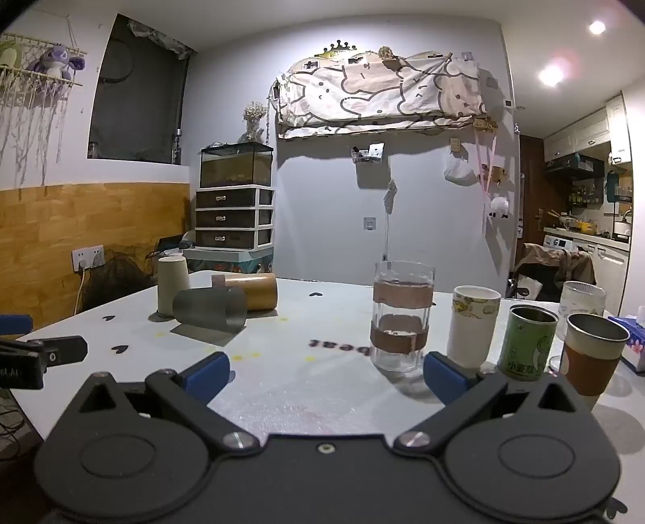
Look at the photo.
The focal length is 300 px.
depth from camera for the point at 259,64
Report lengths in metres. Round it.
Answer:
1.32 metres
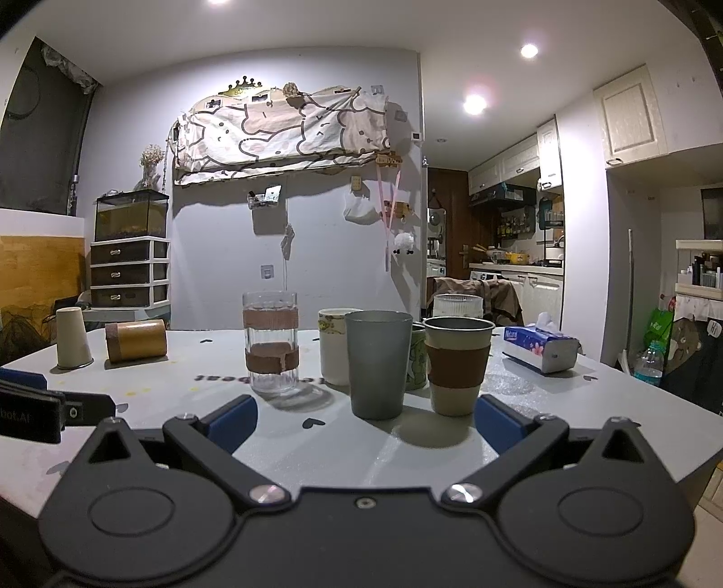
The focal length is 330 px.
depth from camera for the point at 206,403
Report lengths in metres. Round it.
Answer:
0.39 metres
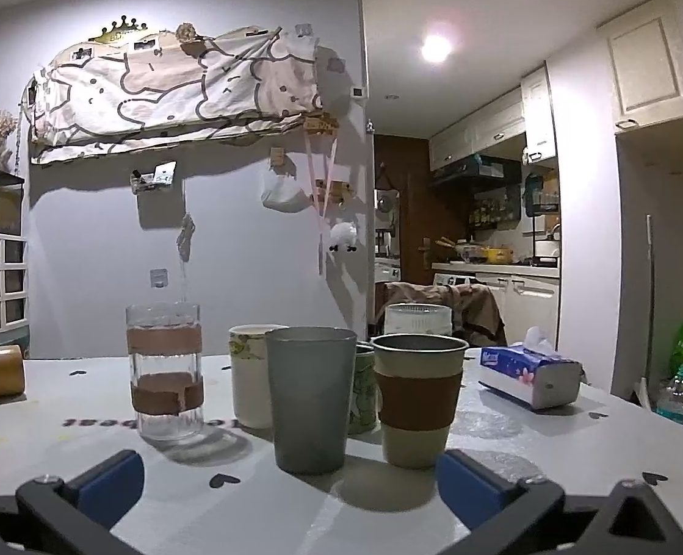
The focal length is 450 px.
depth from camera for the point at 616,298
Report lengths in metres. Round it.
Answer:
1.67 metres
